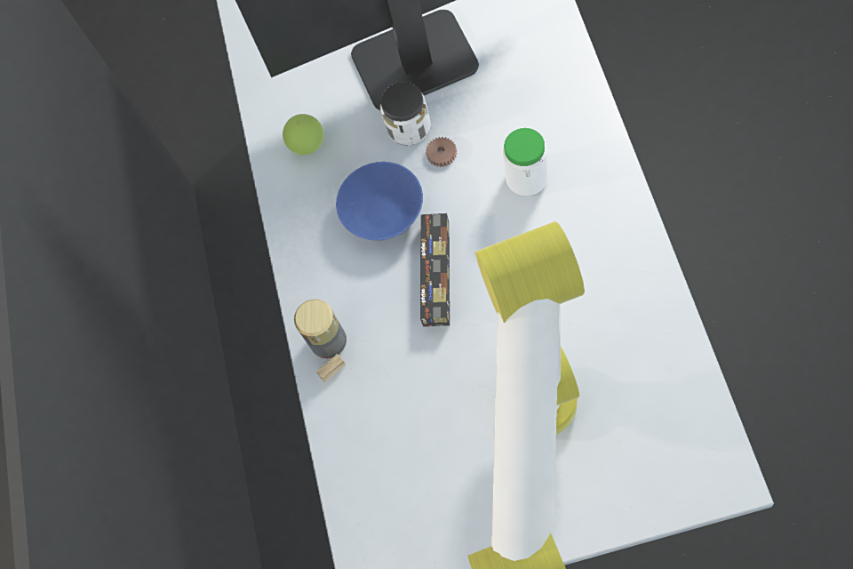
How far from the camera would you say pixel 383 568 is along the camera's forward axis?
163.9cm

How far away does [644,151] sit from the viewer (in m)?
2.87

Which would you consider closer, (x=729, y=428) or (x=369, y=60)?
(x=729, y=428)

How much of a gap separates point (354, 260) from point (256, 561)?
3.362 ft

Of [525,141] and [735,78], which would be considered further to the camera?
[735,78]

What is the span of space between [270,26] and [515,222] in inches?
21.63

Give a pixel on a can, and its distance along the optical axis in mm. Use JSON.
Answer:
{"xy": [320, 328], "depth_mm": 1683}

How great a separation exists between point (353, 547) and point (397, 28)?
91.4cm

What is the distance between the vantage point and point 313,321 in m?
1.69

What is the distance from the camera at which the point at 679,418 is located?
1671 millimetres

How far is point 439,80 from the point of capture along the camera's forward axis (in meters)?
1.98

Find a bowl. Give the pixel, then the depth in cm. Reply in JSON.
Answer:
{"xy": [379, 201], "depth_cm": 189.6}

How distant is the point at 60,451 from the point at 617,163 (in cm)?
106.6

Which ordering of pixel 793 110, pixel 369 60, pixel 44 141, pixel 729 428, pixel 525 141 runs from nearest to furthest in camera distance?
pixel 729 428
pixel 525 141
pixel 44 141
pixel 369 60
pixel 793 110

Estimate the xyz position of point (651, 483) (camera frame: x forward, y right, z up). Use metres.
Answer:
(1.637, 0.359, -0.317)

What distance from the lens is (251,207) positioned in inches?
116.85

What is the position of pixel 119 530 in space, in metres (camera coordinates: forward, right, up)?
(1.712, -0.512, -0.410)

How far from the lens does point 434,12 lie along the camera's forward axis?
2.04 metres

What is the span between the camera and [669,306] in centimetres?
174.8
